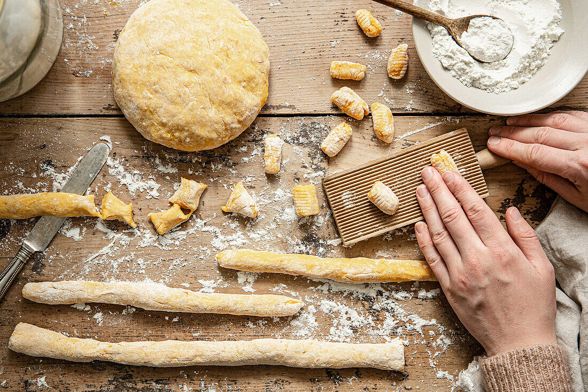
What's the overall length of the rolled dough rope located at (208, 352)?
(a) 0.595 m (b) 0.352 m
(b)
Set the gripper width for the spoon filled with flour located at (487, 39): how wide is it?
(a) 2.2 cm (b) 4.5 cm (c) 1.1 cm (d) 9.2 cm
(b)
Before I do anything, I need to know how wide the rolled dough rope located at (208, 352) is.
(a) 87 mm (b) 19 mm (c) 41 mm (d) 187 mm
(b)
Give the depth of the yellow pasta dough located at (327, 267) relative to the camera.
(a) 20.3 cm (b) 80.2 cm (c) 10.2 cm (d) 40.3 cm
(d)
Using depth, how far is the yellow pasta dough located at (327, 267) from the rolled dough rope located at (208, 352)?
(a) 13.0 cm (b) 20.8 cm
(a)
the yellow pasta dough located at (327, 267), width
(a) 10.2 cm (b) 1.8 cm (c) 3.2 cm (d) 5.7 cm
(b)
